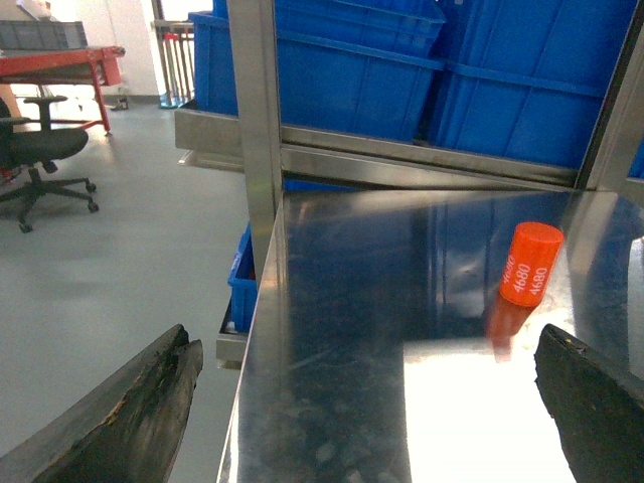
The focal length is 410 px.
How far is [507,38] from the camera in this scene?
0.689 m

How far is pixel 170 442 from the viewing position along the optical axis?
0.088m

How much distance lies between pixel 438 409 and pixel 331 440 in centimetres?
9.2

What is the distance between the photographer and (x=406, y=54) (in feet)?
2.474

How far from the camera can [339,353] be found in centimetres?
38.4

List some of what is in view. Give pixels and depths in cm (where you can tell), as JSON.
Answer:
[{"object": "capacitor", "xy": [532, 264], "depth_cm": 41.7}, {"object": "office chair", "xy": [40, 151]}]

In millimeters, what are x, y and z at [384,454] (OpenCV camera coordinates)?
(42, 151, 296)

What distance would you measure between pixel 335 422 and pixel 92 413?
0.277 m

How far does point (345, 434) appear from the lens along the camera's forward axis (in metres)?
0.310

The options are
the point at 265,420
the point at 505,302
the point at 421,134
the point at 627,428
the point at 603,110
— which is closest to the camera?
the point at 627,428

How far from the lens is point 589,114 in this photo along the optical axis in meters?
0.745

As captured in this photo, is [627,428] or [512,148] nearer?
[627,428]

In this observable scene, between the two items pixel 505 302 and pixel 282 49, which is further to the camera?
pixel 282 49

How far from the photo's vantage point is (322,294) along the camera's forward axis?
1.531 feet

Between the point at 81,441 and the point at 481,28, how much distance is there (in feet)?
2.616

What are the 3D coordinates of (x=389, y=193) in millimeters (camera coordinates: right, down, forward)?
(110, -100, 722)

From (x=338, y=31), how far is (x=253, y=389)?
2.137ft

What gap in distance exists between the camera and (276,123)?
670 millimetres
